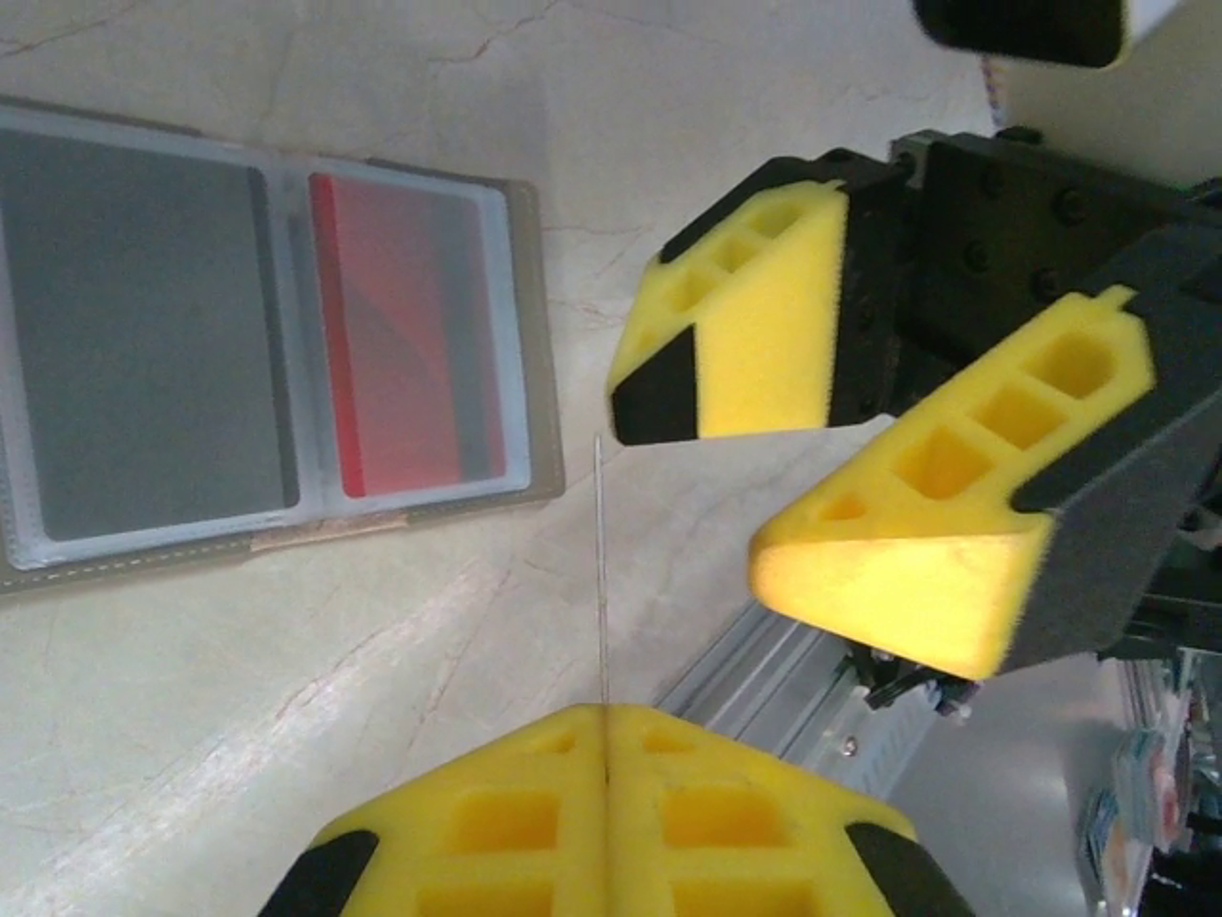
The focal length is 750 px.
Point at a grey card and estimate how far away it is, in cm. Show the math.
Position in the image: (155, 325)
Opposite edges: (126, 147), (168, 525)
Size in the image = √((168 − 126)² + (525 − 147)²) = 380 px
True size ≈ 8.6 cm
Depth = focal length × true size / size in the image = 750 × 8.6 / 380 = 17.0 cm
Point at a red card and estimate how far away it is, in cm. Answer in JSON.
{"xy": [403, 335], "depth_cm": 20.9}
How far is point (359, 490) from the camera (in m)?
0.20
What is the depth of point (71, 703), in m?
0.16
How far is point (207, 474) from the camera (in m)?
0.18
